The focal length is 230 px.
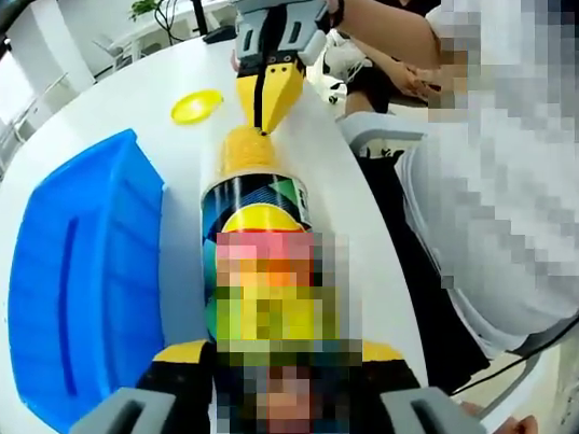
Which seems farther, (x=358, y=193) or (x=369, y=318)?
(x=358, y=193)

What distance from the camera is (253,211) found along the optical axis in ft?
0.35

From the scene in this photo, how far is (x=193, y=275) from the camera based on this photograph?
0.521 ft

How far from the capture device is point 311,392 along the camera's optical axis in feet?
0.22

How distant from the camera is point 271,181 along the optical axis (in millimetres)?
115

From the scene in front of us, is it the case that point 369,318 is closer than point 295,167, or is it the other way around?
point 369,318

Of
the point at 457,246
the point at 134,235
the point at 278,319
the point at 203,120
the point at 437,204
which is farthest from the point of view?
the point at 203,120

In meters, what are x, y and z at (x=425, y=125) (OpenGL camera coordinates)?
(0.264, 0.182, -0.358)

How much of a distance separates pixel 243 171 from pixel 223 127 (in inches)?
5.92

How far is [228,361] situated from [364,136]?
0.38 m

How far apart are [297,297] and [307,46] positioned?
0.549 feet

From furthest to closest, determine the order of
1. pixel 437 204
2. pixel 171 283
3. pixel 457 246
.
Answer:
1. pixel 437 204
2. pixel 457 246
3. pixel 171 283

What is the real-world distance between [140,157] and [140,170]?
0.037 feet

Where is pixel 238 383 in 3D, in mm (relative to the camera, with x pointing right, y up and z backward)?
(-19, -64, -69)

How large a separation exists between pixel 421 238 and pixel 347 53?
2.239ft

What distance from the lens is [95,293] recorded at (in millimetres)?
78

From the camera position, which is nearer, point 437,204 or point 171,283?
point 171,283

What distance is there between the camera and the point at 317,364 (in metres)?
0.07

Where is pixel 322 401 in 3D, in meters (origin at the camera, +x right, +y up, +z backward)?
(0.014, -0.071, -0.066)

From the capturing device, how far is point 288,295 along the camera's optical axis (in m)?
0.09

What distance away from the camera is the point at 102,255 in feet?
0.30

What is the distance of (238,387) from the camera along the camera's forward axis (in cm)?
6.8

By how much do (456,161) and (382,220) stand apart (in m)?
0.11
